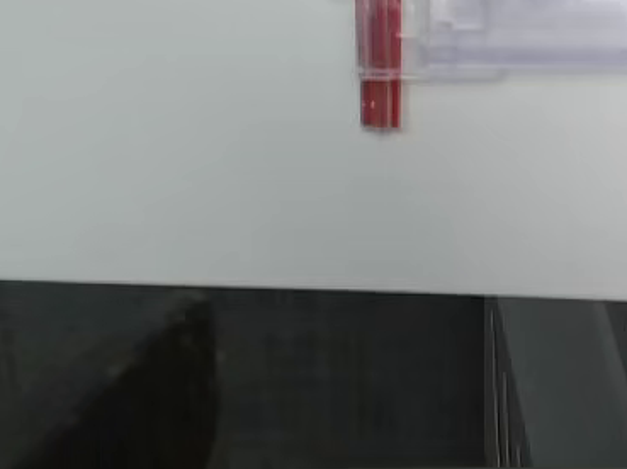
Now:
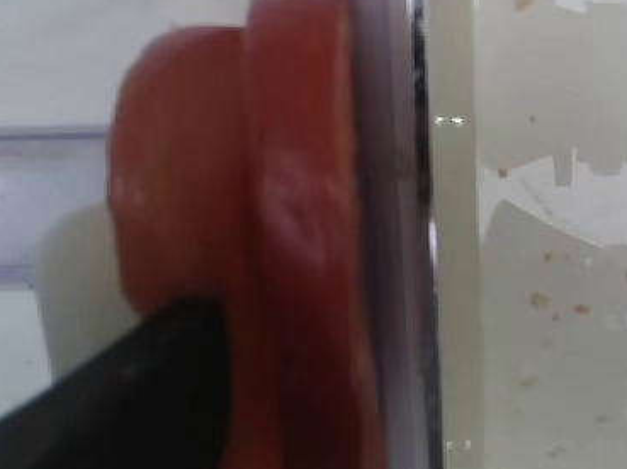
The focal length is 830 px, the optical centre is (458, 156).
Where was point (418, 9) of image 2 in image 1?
out of view
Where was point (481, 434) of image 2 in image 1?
out of view
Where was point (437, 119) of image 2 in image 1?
out of view
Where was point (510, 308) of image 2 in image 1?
out of view
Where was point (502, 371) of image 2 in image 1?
out of view
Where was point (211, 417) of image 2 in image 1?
on the gripper
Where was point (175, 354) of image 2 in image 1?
on the gripper
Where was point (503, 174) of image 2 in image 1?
out of view
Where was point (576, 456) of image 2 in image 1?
out of view
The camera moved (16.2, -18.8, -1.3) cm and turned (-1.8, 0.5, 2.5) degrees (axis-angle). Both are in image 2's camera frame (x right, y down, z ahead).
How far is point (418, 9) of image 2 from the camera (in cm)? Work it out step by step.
Match in image 1: out of view, so can't triangulate
Estimated depth ≈ 15.8 cm
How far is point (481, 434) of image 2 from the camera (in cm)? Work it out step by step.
Match in image 1: out of view, so can't triangulate
Estimated depth ≈ 18.8 cm
